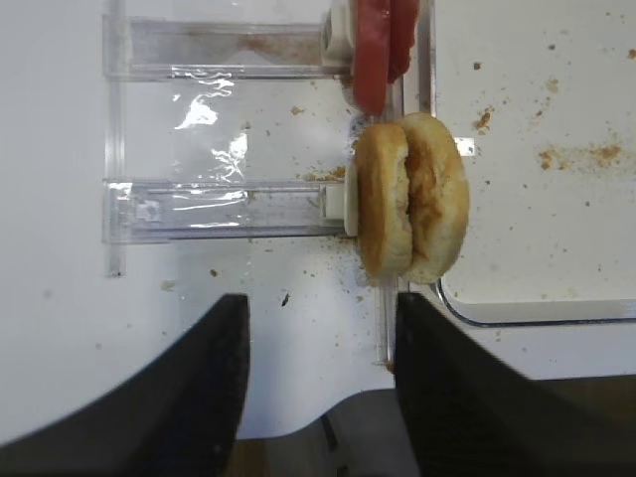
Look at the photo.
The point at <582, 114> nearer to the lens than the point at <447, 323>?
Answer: no
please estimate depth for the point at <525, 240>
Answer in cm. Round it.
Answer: 32
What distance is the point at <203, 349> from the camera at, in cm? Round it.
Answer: 9
